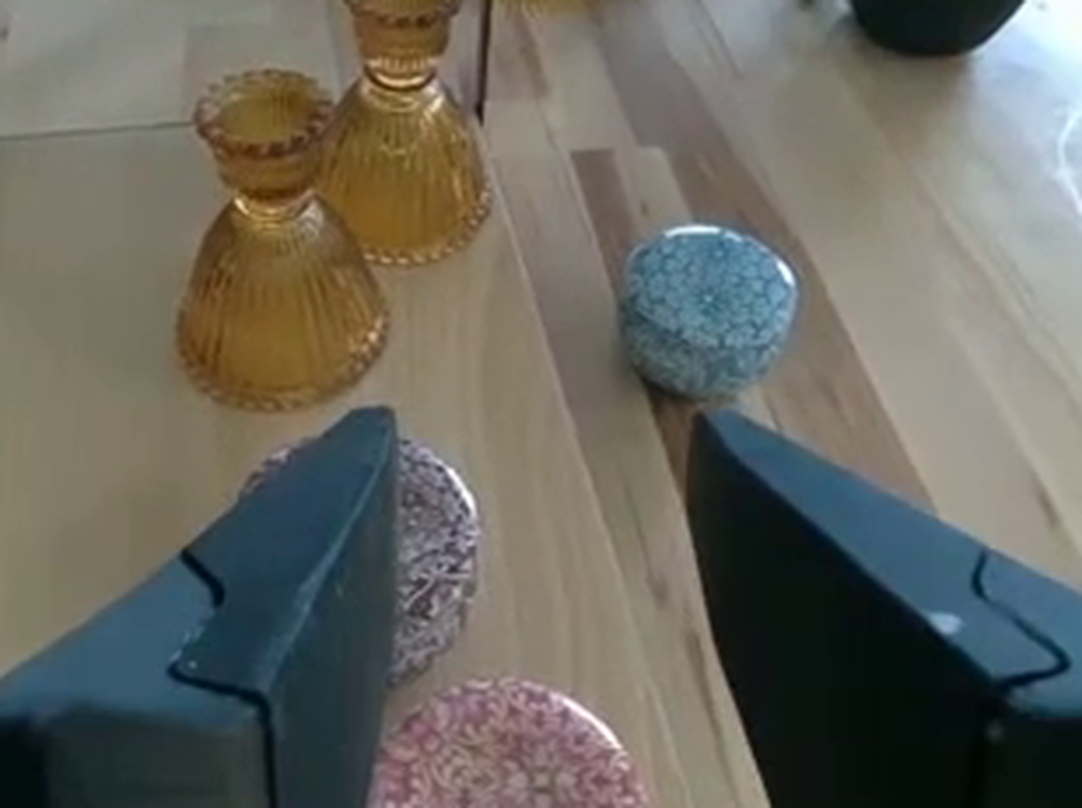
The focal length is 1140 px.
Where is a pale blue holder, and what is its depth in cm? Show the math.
Location: (709, 288)
Edges: (623, 285), (786, 340)
Span in the image = sqrt((786 - 623)**2 + (340 - 285)**2) = 172 px
True span ~ 6.0 cm
Distance from the camera = focal length * true span / span in the image = 1140 * 6.0 / 172 = 39.8 cm
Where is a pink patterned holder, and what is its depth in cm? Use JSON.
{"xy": [509, 792], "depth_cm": 23.6}
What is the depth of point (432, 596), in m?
0.270
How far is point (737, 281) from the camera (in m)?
0.409
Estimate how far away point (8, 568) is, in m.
0.311
